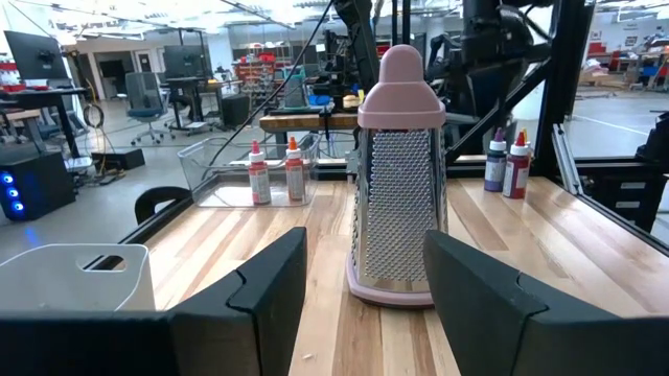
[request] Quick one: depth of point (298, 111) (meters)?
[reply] From where the picture was taken, point (298, 111) is about 2.066 meters away.
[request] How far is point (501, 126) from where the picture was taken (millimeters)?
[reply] The distance from the camera to point (501, 126) is 789 millimeters.
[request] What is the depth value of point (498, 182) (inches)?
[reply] Looking through the camera, point (498, 182) is about 25.5 inches away.
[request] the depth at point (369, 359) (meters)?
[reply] The estimated depth of point (369, 359) from the camera is 0.297 meters.
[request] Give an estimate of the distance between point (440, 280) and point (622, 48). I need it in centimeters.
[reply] distance from point (440, 280) to point (622, 48) is roughly 524.0 centimeters
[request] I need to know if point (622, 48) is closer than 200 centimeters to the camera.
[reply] no
